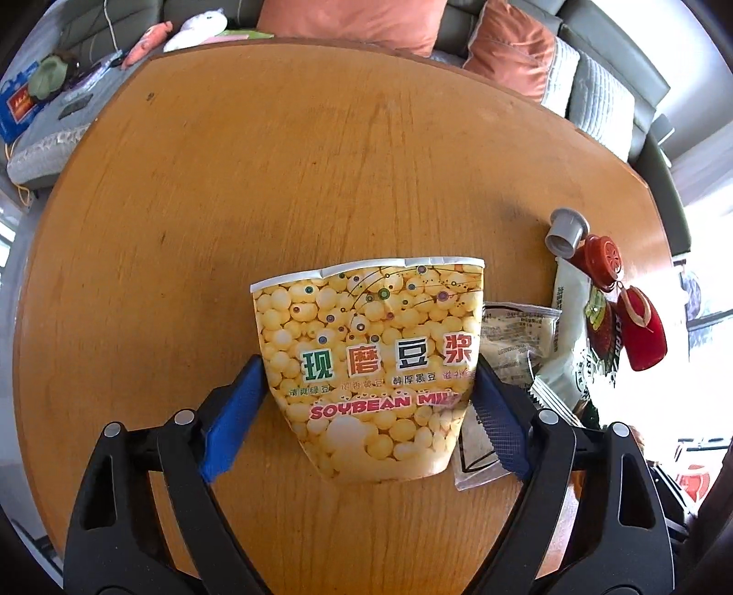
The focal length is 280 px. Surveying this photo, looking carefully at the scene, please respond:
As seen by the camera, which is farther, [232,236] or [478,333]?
[232,236]

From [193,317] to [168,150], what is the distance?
12.0 centimetres

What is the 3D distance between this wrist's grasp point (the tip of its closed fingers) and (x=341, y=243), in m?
0.063

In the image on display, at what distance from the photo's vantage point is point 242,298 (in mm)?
126

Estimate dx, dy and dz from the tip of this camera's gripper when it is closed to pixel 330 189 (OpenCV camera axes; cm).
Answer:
(-2.1, -9.2, 1.9)

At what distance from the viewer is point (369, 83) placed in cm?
18.2

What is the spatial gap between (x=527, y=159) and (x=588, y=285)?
126 mm

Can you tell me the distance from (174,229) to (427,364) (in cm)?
14.4

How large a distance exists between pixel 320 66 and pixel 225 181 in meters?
0.140

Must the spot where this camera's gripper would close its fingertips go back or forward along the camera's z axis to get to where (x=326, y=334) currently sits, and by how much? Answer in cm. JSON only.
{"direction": "back", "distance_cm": 3.1}

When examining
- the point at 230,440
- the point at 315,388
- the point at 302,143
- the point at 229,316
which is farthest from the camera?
the point at 302,143

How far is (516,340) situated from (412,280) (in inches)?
2.27

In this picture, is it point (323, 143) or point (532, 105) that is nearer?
point (323, 143)

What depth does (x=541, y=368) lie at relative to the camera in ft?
0.355

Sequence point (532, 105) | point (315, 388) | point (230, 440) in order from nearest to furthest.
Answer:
point (230, 440) < point (315, 388) < point (532, 105)

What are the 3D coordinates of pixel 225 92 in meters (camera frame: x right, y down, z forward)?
(-0.110, -0.155, 0.157)

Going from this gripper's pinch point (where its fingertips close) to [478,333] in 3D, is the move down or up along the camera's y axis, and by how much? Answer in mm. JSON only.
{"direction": "up", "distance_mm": 19}

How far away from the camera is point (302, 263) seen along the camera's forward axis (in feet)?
0.446

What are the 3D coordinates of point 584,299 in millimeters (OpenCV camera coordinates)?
(122, 4, 125)

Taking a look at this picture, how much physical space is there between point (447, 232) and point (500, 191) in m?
0.063

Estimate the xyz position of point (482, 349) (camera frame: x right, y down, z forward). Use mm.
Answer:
(50, 25, 115)

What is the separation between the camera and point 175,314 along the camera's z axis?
0.384 feet

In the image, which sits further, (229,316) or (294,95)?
(294,95)

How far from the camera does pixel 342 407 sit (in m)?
0.094

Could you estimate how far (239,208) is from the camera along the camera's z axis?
137 millimetres

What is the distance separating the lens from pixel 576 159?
0.717 ft

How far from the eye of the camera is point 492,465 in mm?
112
